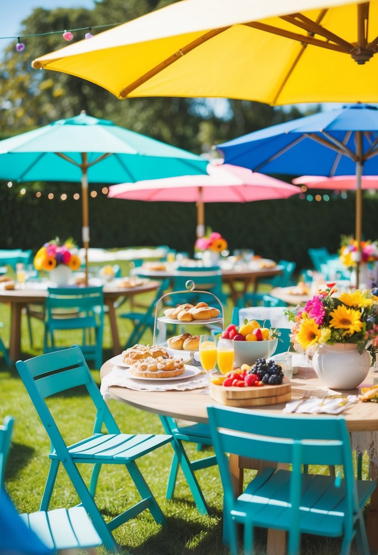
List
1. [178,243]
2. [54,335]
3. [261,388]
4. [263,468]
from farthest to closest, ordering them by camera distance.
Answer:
[178,243], [54,335], [263,468], [261,388]

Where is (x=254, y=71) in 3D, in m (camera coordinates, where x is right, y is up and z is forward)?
(0.45, 1.42, 4.34)

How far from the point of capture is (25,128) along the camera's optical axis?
66.0 feet

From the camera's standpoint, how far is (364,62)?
11.2ft

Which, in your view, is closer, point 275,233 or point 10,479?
point 10,479

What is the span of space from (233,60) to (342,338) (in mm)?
2215

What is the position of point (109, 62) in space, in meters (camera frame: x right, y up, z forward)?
(-0.45, 1.22, 3.57)

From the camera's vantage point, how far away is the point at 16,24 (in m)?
27.6

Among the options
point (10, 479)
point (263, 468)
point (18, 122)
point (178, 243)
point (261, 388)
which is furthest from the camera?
point (18, 122)

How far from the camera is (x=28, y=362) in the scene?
303 cm

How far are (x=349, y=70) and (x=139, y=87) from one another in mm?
1580

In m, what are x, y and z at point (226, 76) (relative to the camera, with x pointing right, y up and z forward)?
(0.26, 1.36, 4.28)

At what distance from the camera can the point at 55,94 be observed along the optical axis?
70.9 feet

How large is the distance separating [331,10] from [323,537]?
3.04 m

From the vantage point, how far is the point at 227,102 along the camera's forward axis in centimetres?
2655

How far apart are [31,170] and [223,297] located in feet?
9.44

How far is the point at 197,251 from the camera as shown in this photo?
418 inches

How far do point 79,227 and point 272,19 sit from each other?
36.7 feet

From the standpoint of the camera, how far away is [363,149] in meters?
6.05

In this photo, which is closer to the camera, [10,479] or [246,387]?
[246,387]

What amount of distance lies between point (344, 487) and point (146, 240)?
13.5m

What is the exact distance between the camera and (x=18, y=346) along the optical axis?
23.2 ft

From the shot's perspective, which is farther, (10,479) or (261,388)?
(10,479)
